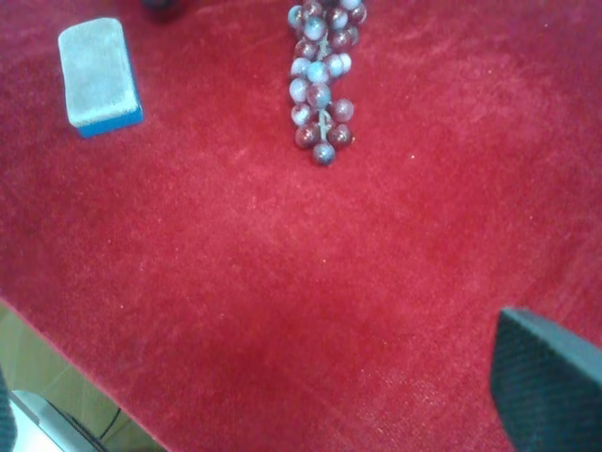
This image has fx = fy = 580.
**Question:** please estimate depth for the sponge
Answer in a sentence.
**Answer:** That's 18 inches.

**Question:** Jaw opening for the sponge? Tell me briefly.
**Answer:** The sponge: about 2 inches.

